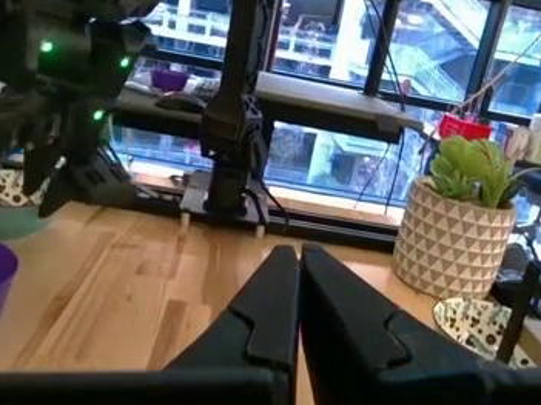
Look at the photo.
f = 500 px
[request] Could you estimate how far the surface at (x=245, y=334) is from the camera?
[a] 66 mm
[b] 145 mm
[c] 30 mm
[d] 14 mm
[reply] [a]
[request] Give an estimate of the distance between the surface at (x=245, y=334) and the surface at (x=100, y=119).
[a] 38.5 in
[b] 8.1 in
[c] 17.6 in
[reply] [c]
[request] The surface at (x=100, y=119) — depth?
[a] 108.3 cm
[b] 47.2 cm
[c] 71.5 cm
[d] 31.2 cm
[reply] [b]
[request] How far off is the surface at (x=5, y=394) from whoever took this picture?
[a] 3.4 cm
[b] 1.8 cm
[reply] [a]
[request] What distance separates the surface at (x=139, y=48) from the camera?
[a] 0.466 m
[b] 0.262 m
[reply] [a]
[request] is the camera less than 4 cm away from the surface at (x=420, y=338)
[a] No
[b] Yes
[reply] [a]
